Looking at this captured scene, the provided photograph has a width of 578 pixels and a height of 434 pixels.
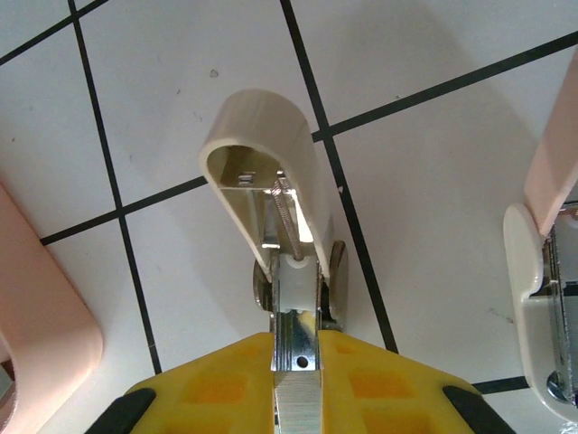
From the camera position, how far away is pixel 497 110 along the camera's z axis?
118 millimetres

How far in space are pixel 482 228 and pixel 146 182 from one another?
13.6 cm

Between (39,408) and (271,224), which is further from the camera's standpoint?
(39,408)

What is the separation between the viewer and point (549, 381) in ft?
0.34

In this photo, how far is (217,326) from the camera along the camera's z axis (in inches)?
5.78

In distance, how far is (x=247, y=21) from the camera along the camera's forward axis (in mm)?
145

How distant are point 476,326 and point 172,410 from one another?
10.1 centimetres

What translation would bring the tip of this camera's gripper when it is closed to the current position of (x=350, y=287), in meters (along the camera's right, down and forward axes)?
(0.021, -0.010, 0.038)

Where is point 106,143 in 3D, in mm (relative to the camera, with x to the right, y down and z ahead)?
(-86, -36, 166)

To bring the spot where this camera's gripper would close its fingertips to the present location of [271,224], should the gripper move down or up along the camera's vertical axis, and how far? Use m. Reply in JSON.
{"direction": "up", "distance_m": 0.033}

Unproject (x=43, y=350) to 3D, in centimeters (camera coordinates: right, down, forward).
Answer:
(-9.1, 4.8, 13.2)

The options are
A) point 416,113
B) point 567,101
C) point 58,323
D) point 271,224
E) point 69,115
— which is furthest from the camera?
point 69,115

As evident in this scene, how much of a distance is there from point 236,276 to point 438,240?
7.8 centimetres

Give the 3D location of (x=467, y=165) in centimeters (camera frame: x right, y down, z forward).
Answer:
(6.0, -1.9, 12.0)

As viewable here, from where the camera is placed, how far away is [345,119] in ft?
0.43

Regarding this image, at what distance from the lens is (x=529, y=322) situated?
0.11m

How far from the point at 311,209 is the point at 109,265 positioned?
0.396 ft

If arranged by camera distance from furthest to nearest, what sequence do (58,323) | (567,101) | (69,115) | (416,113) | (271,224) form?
(69,115) > (58,323) > (416,113) > (271,224) > (567,101)

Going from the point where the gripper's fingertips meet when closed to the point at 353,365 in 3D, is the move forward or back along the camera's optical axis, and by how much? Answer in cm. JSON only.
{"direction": "back", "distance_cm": 2.2}

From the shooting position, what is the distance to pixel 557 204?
0.08 m

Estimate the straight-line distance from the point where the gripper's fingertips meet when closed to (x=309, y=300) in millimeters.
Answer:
21

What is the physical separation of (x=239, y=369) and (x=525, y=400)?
99mm

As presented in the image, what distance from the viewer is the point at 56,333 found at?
14.1cm

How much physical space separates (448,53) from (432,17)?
15 millimetres

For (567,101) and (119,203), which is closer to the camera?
(567,101)

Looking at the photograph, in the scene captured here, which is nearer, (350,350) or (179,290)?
(350,350)

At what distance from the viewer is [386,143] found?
0.13 metres
